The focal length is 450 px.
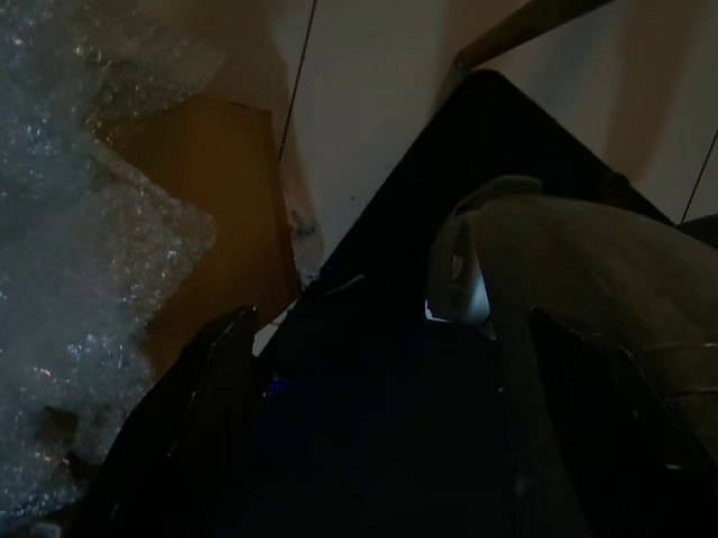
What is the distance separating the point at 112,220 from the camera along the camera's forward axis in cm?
26.0

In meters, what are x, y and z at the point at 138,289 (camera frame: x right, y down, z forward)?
(-0.125, 0.014, 0.263)

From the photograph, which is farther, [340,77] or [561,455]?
[340,77]

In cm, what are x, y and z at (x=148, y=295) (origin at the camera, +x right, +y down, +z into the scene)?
(-12.1, 1.7, 26.5)

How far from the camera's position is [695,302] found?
12.0cm

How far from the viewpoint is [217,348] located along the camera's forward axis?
0.086 meters

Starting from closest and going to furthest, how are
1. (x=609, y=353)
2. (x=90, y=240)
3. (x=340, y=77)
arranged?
(x=609, y=353) < (x=90, y=240) < (x=340, y=77)

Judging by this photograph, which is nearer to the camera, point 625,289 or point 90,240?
point 625,289

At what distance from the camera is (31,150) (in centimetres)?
22.3

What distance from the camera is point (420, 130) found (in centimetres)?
60.5

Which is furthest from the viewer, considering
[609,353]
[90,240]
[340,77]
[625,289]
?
[340,77]

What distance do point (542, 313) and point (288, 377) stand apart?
0.587 m

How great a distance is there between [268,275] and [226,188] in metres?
0.113

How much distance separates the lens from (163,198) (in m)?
0.270

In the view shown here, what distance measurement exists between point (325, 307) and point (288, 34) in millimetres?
351

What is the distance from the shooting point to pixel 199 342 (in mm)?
88

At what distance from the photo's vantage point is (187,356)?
0.084 meters

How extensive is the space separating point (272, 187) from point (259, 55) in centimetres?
18.0

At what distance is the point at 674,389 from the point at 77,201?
0.271m

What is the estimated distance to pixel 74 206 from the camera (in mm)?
244

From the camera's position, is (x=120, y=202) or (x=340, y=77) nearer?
(x=120, y=202)

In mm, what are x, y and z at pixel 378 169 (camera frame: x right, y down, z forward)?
(28, -127, 608)

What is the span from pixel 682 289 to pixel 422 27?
1.804 feet
